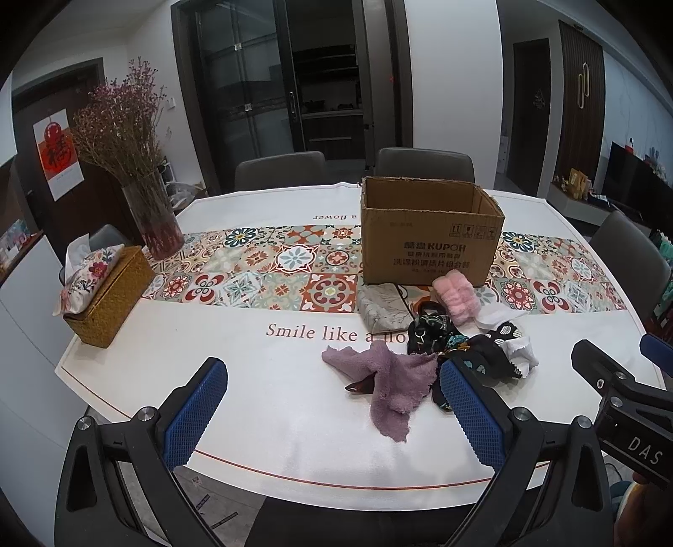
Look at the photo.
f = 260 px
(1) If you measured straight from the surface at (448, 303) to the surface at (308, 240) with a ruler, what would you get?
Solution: 363 mm.
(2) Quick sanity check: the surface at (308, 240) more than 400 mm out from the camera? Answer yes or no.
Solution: Yes.
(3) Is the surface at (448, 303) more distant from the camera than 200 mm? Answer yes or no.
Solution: Yes.
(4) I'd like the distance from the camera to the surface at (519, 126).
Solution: 2313 mm.
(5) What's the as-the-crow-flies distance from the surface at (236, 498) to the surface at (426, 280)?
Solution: 462 mm.
